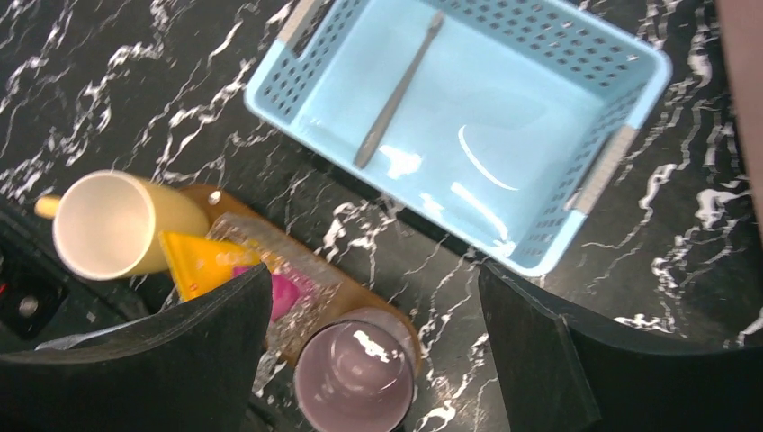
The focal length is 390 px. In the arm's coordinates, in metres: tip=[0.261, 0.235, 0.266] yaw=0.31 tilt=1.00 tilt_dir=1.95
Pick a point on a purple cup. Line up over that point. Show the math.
Purple cup: at (354, 371)
Going straight down, the gripper lands at: (398, 267)
Offset right in the image: about -0.039 m
Offset up in the image: about -0.093 m
Image right, in the arm's axes = (cos(yaw), sin(yaw)) = (cos(0.31), sin(0.31)) = (0.952, 0.305)
Image up, in the arm's axes = (-sin(yaw), cos(yaw)) = (-0.305, 0.952)
Move = offset right * image right + offset up * image up = -0.039 * (0.952, 0.305) + (-0.093) * (-0.305, 0.952) = (-0.009, -0.100) m
New position = tip + move = (0.261, 0.235) + (-0.009, -0.100) = (0.252, 0.135) m
Distance to move = sqrt((-0.009)^2 + (-0.100)^2) = 0.100 m
Lined up before the move (within 0.02 m)? 0.100 >= 0.02, so no
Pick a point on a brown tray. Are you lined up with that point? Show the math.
Brown tray: at (354, 297)
Going straight down, the gripper lands at: (398, 267)
Offset right in the image: about -0.041 m
Offset up in the image: about -0.028 m
Image right, in the arm's axes = (cos(yaw), sin(yaw)) = (cos(0.31), sin(0.31)) = (0.952, 0.305)
Image up, in the arm's axes = (-sin(yaw), cos(yaw)) = (-0.305, 0.952)
Move = offset right * image right + offset up * image up = -0.041 * (0.952, 0.305) + (-0.028) * (-0.305, 0.952) = (-0.030, -0.039) m
New position = tip + move = (0.261, 0.235) + (-0.030, -0.039) = (0.231, 0.196) m
Distance to move = sqrt((-0.030)^2 + (-0.039)^2) = 0.049 m
Lined up (within 0.02 m)? 0.049 >= 0.02, so no
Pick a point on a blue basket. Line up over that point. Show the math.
Blue basket: at (536, 87)
Going straight down, the gripper lands at: (398, 267)
Offset right in the image: about 0.142 m
Offset up in the image: about 0.179 m
Image right, in the arm's axes = (cos(yaw), sin(yaw)) = (cos(0.31), sin(0.31)) = (0.952, 0.305)
Image up, in the arm's axes = (-sin(yaw), cos(yaw)) = (-0.305, 0.952)
Move = offset right * image right + offset up * image up = 0.142 * (0.952, 0.305) + 0.179 * (-0.305, 0.952) = (0.081, 0.214) m
New position = tip + move = (0.261, 0.235) + (0.081, 0.214) = (0.342, 0.449) m
Distance to move = sqrt(0.081^2 + 0.214^2) = 0.229 m
Lined up before the move (within 0.02 m)? 0.229 >= 0.02, so no
